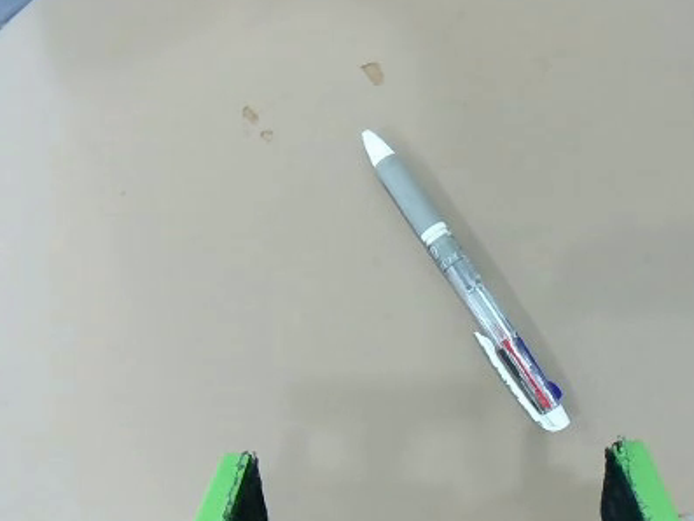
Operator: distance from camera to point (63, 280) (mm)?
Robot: About 289 mm.
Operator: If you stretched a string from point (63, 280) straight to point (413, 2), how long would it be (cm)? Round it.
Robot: About 21 cm.
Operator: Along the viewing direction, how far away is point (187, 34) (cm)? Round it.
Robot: About 29 cm.
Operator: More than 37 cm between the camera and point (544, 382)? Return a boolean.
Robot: False
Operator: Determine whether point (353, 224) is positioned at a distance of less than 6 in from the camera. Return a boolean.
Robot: False
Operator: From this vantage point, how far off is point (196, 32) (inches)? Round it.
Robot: About 12 in.
